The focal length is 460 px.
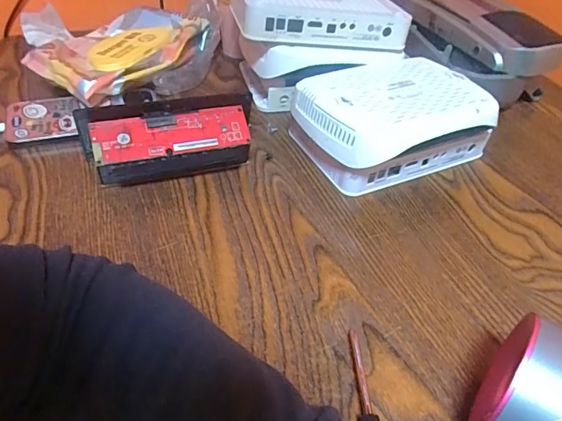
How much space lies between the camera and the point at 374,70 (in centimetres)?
44.1

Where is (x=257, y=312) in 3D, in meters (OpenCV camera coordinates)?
(-0.016, 0.072, 0.321)

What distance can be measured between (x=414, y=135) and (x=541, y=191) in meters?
0.160

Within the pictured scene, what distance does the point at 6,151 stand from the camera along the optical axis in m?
0.440

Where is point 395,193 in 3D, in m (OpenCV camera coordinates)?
(0.108, -0.016, 0.430)

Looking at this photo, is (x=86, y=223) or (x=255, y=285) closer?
(x=255, y=285)

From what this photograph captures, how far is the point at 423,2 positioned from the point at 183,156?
0.354 meters

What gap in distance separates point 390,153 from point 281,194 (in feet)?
0.336

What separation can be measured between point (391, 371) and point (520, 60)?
366 millimetres

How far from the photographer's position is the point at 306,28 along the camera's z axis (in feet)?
1.438

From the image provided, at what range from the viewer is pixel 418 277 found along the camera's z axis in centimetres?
35.1

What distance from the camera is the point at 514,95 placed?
20.33 inches

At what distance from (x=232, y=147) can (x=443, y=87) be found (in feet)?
0.665

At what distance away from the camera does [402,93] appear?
415 millimetres

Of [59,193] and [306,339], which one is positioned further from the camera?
[59,193]

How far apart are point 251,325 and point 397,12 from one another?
34.5 centimetres

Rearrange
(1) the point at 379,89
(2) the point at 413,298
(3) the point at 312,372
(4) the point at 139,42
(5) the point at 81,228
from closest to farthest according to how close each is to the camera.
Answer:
(3) the point at 312,372
(2) the point at 413,298
(5) the point at 81,228
(1) the point at 379,89
(4) the point at 139,42

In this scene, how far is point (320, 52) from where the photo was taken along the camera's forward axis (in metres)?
0.456

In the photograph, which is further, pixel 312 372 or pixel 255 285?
pixel 255 285

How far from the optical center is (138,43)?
1.785ft

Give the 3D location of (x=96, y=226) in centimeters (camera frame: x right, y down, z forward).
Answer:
(-15.2, 1.3, 37.6)

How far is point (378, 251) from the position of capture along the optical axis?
370 millimetres

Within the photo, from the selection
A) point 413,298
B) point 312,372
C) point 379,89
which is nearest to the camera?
point 312,372
